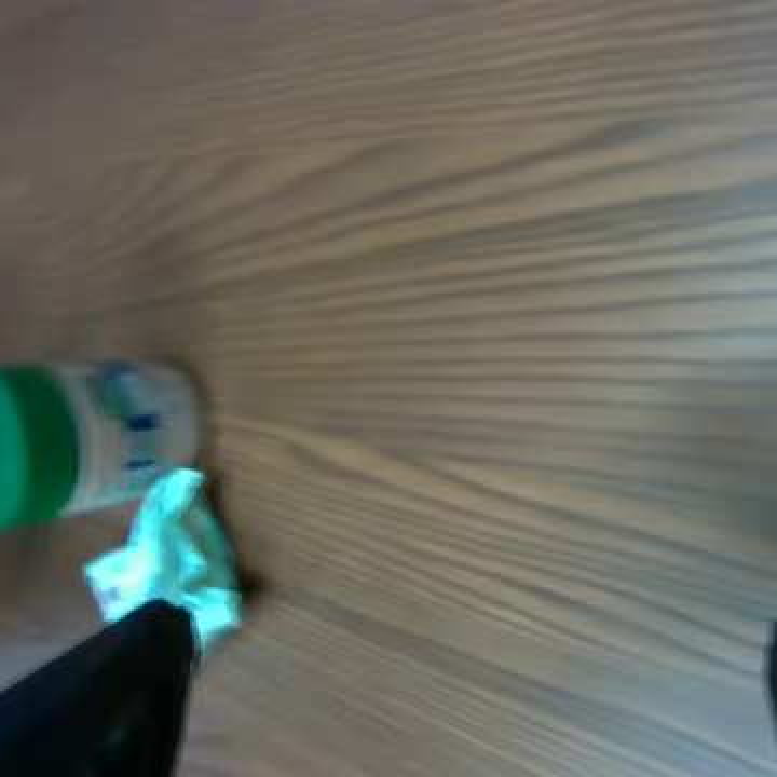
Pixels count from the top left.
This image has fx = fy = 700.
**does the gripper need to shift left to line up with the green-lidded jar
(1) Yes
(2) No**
1

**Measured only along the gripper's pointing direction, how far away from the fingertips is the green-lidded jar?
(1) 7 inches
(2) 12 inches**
1

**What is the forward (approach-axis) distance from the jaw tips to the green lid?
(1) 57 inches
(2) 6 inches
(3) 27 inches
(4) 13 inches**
2

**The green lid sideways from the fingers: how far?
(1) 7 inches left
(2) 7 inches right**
1

